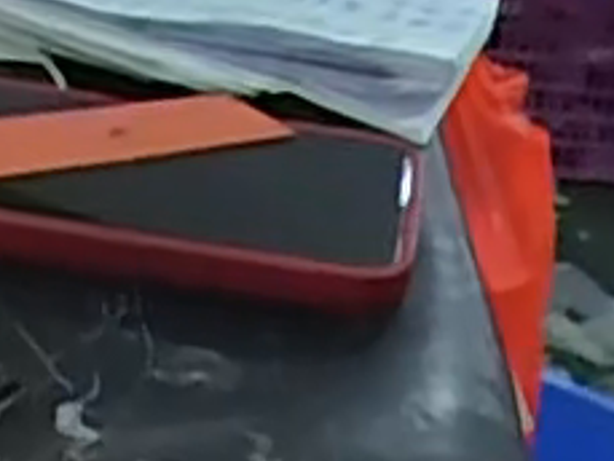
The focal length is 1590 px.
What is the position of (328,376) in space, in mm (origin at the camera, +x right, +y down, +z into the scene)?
(5, 37, 407)

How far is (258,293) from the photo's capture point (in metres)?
0.429

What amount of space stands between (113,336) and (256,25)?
6.59 inches

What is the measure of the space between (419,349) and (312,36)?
0.508 feet

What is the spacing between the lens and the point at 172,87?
531 mm

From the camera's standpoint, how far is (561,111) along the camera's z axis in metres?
2.287

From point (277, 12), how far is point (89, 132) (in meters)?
0.110

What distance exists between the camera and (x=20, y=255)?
0.430 m

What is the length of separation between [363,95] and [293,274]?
0.126m

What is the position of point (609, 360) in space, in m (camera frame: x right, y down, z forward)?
(0.349, 0.150, 1.882)

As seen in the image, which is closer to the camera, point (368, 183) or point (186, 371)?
point (186, 371)

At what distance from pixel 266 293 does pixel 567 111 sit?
1.898 meters

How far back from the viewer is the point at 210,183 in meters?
0.473

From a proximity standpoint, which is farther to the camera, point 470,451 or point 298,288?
point 298,288

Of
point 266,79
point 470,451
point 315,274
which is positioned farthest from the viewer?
point 266,79

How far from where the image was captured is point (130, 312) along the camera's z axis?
1.382 feet

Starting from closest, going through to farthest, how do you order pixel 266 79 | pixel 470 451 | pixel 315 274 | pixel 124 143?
pixel 470 451
pixel 315 274
pixel 124 143
pixel 266 79

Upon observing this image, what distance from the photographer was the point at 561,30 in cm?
220.2

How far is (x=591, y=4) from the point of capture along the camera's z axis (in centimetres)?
217.8

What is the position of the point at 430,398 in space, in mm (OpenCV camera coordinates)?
(31, 42, 408)

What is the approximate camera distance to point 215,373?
0.406 m

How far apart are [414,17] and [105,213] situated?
203 millimetres

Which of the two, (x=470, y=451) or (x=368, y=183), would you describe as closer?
(x=470, y=451)
